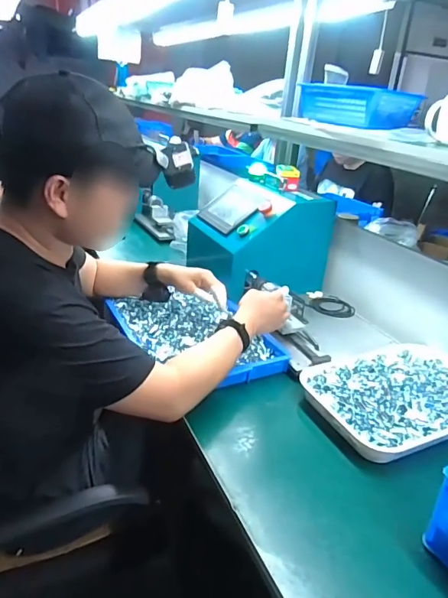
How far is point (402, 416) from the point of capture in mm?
754

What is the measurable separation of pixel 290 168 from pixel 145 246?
1.971 ft

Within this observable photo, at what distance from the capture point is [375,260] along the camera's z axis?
3.530ft

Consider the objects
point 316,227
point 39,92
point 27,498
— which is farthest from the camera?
point 316,227

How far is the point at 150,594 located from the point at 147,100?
215.2 centimetres

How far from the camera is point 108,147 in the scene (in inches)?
23.96

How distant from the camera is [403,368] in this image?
865 mm

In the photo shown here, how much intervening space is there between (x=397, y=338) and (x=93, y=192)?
0.763 metres

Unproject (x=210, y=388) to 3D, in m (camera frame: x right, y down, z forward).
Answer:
(-0.023, 0.153, 0.746)

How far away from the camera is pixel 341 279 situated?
1152mm

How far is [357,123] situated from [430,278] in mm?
439

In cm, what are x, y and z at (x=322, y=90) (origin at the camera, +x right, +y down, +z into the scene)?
(26.8, -56.9, 119.1)

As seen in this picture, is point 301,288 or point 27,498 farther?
point 301,288

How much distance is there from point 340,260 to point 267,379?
16.86 inches

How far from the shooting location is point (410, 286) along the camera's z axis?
40.52 inches

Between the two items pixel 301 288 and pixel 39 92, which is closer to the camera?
pixel 39 92

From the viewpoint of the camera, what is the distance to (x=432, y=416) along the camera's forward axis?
757 mm

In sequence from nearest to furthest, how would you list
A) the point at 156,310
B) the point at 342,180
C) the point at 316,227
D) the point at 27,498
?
the point at 27,498 < the point at 156,310 < the point at 316,227 < the point at 342,180

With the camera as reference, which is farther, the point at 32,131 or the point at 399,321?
the point at 399,321

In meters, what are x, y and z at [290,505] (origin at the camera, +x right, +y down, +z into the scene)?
(0.095, 0.297, 0.630)

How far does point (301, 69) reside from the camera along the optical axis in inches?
51.10

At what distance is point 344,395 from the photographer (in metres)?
0.793

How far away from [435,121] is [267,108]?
2.786 ft
